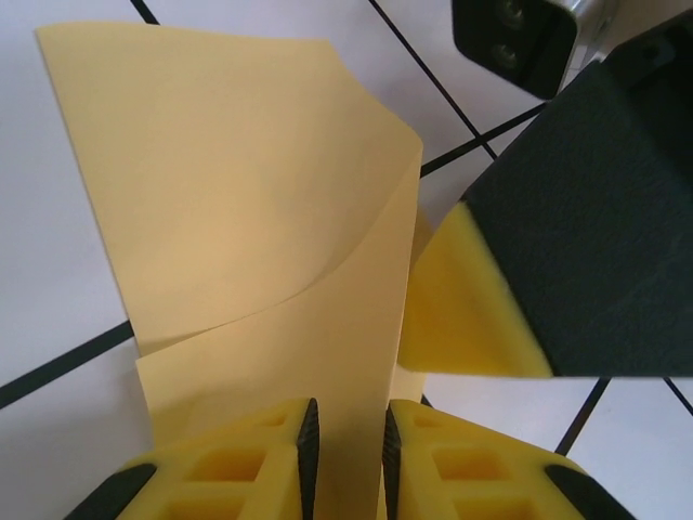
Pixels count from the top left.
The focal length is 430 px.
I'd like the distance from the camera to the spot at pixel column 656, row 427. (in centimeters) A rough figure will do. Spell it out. sixteen centimetres
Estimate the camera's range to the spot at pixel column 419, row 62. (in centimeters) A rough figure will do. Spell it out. eighteen centimetres
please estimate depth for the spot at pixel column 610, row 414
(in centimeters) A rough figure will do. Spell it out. fifteen centimetres
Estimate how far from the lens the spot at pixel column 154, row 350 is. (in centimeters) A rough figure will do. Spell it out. ten centimetres
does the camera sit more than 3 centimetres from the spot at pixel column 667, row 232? yes
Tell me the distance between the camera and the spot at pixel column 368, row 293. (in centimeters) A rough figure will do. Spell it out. twelve centimetres
